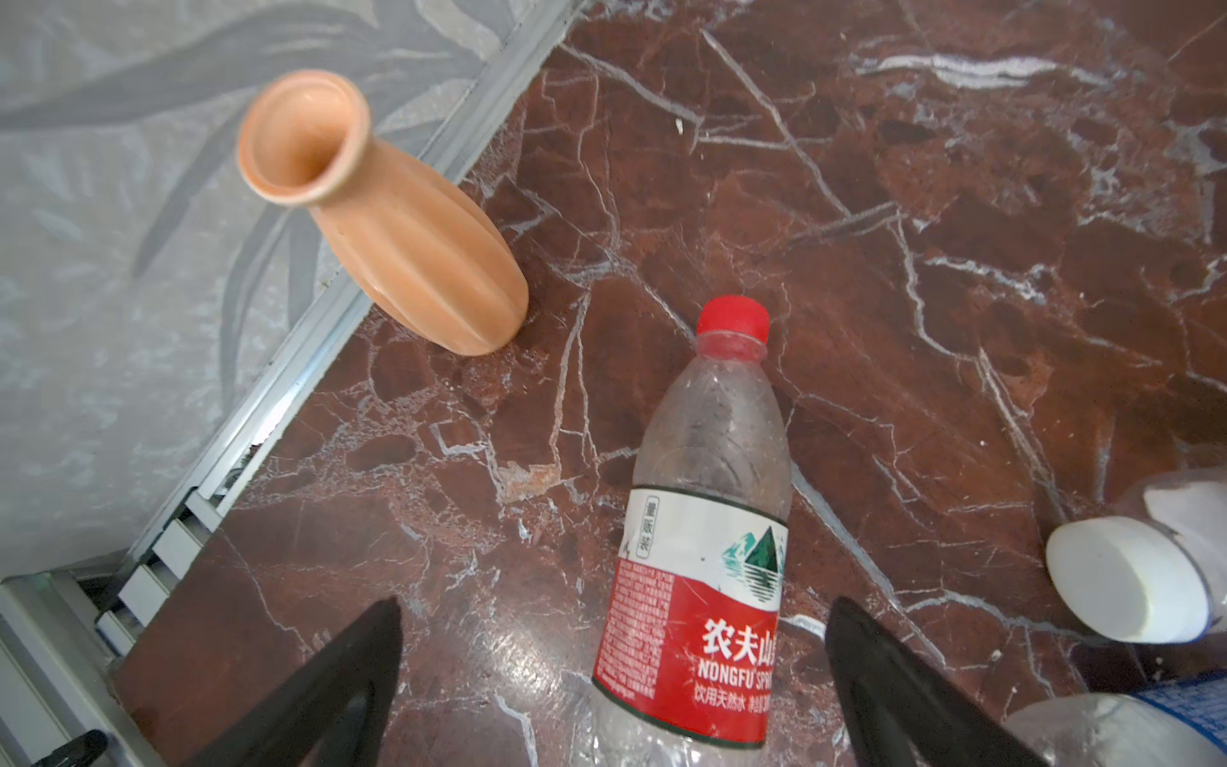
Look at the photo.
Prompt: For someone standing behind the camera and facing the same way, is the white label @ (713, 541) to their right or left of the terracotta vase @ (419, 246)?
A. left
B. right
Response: B. right

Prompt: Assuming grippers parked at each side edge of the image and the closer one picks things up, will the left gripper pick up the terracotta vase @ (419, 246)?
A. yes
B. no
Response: A. yes

